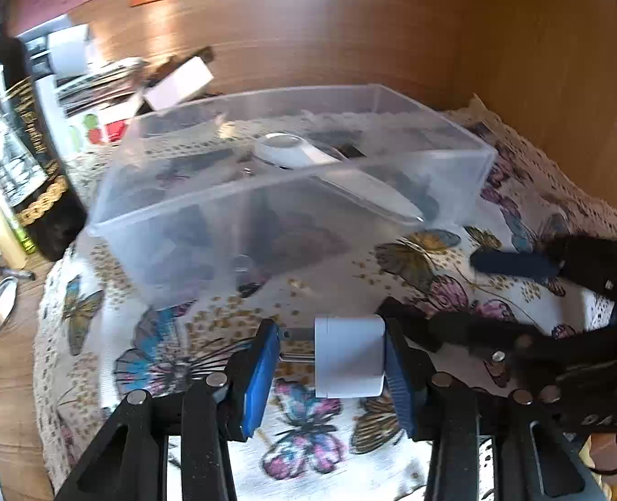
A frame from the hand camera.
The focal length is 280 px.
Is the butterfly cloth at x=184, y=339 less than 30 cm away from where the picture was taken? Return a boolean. true
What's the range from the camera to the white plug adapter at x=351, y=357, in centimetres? 10.4 cm
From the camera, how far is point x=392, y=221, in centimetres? 18.1 cm
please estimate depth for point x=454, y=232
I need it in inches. 8.1 in
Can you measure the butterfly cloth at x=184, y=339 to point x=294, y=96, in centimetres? 22.8 cm
